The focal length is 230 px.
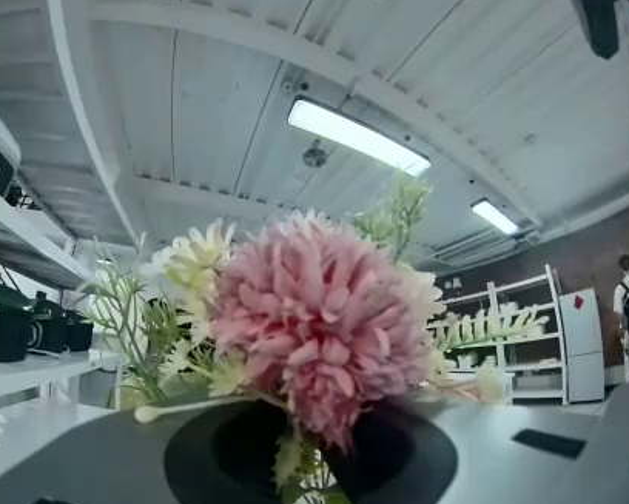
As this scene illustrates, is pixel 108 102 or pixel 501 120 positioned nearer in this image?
pixel 108 102

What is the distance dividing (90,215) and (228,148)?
1350 millimetres

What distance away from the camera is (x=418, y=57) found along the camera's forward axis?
124.9 cm

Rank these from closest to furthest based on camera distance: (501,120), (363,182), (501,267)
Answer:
(501,120), (363,182), (501,267)

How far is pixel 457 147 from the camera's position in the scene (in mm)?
1796

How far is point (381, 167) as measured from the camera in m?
2.320

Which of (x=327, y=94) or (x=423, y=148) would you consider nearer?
(x=327, y=94)

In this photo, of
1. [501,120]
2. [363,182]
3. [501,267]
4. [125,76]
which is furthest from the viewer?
[501,267]

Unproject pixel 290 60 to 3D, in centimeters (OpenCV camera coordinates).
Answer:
(-12.5, -110.9, 112.6)

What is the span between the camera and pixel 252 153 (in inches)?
83.04

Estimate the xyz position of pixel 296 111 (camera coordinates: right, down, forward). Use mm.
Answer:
(-103, -877, 1326)

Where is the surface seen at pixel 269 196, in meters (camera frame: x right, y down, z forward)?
(-0.555, -0.687, 2.785)

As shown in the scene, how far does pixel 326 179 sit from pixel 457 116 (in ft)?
4.667

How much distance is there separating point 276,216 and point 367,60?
2.044 meters

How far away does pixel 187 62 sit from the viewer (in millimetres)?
1213

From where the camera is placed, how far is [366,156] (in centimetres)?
217.6

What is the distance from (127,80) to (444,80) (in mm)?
2363

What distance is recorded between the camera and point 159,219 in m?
3.117

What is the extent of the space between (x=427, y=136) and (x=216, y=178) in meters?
2.125

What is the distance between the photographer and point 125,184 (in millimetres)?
2003

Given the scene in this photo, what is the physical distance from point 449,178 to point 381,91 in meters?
1.495

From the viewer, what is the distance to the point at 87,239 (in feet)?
4.518

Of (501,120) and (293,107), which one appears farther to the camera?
(501,120)
